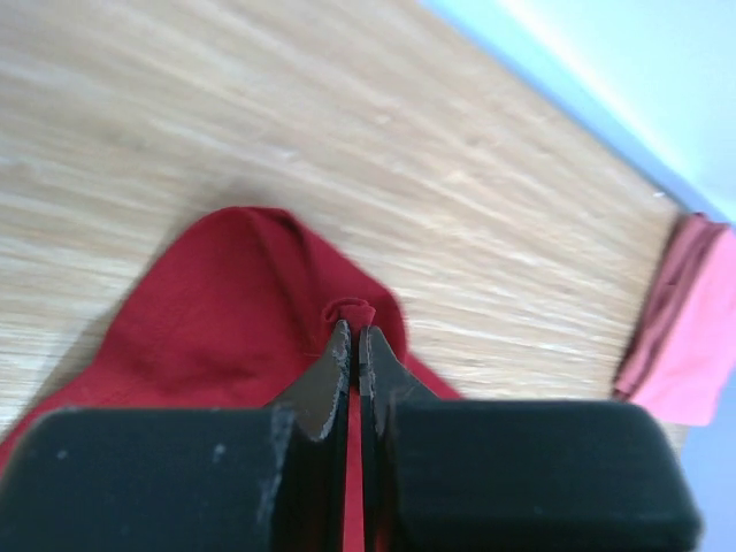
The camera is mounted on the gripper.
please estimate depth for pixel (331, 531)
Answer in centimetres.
7.0
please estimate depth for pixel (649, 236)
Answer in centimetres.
44.4
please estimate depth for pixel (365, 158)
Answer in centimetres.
24.2
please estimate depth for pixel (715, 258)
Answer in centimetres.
44.3
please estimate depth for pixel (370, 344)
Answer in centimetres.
12.3
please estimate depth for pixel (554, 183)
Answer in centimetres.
33.9
